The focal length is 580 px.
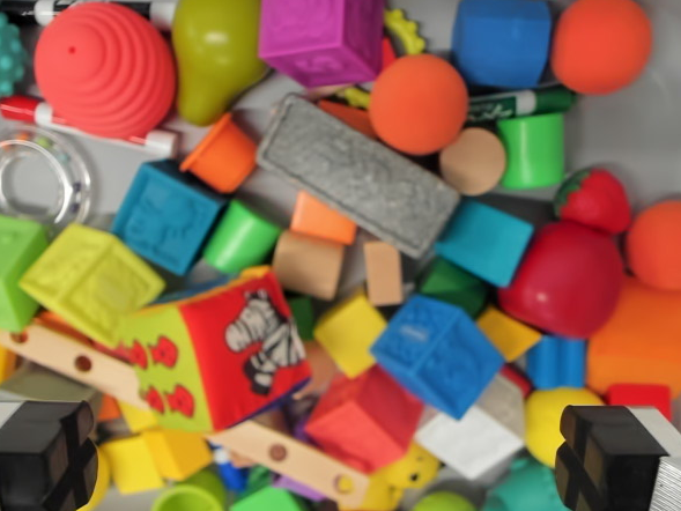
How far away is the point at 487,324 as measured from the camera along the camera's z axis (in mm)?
410

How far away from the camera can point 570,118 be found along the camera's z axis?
0.413 m

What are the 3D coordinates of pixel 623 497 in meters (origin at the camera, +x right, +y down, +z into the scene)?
(0.045, 0.039, 0.093)

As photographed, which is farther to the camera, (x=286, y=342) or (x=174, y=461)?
(x=174, y=461)

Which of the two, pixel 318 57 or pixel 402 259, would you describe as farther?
pixel 402 259

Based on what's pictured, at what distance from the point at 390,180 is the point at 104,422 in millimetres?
300

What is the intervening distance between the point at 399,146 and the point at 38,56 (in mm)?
218

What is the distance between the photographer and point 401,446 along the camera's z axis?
397mm

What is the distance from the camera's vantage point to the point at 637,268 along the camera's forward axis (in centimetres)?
40.7

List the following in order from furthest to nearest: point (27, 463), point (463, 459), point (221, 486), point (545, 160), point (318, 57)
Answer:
point (221, 486) > point (463, 459) > point (545, 160) > point (318, 57) > point (27, 463)

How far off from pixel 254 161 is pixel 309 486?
0.227 metres

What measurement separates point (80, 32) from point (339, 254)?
0.669 ft

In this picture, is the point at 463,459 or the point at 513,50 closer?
the point at 513,50

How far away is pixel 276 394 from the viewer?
0.347 metres

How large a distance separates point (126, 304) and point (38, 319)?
84 mm

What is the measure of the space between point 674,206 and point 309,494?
327mm

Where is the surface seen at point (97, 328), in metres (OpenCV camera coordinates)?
(-0.157, 0.048, 0.384)

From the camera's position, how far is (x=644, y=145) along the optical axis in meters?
0.415

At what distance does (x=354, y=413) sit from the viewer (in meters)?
0.396

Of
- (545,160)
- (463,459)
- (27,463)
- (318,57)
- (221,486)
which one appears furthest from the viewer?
(221,486)

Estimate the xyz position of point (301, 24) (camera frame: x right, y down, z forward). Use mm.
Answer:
(-22, -132, 339)

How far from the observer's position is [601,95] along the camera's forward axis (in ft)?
1.343

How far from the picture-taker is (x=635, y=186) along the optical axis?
16.59 inches
